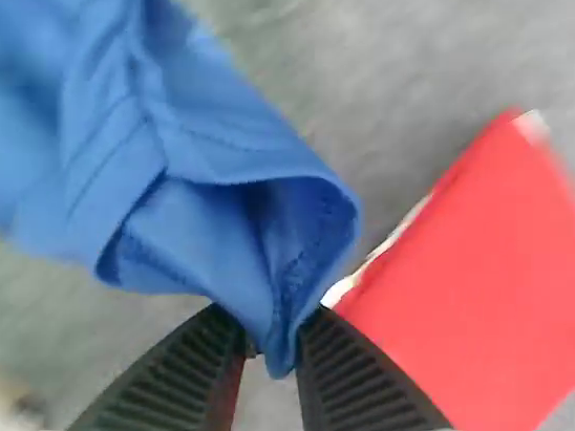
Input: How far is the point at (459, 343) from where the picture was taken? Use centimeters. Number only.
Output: 25.5
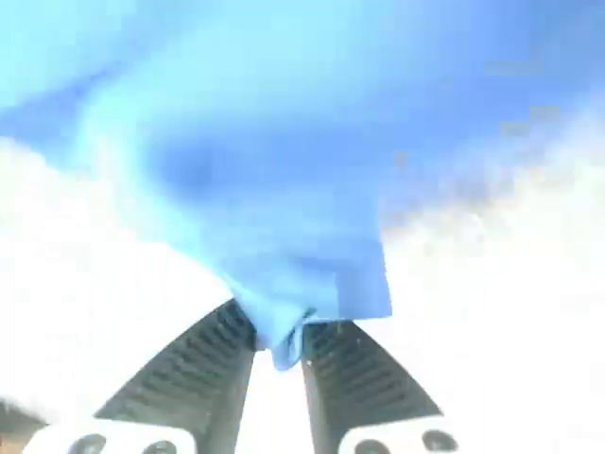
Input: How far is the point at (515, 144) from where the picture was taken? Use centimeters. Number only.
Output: 11.5
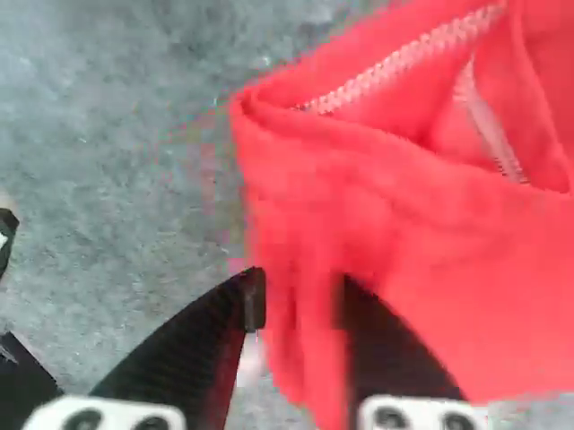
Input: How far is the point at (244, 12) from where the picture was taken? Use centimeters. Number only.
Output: 13.4
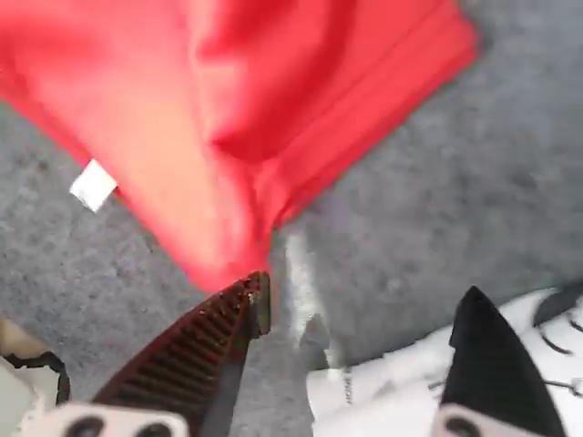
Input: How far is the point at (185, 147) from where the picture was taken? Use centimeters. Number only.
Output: 17.4
